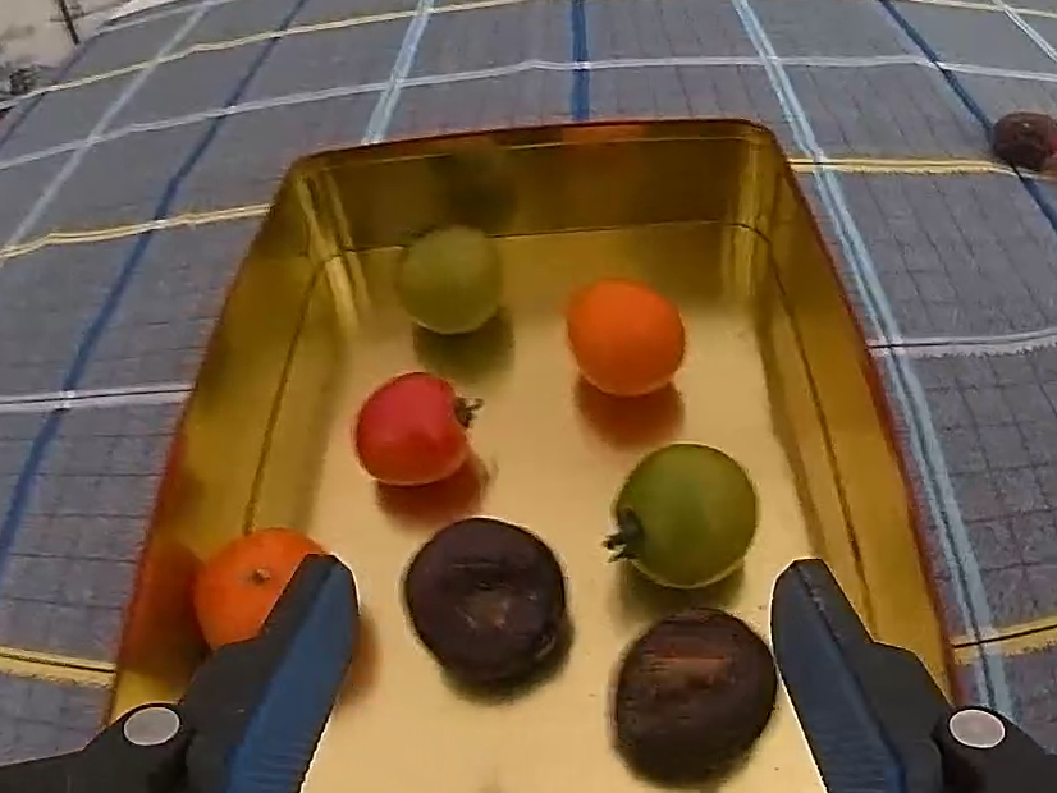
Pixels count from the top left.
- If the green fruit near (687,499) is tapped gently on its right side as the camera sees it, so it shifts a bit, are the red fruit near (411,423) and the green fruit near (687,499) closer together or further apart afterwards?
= closer together
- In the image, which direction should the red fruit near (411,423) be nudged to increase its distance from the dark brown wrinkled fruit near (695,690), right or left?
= left
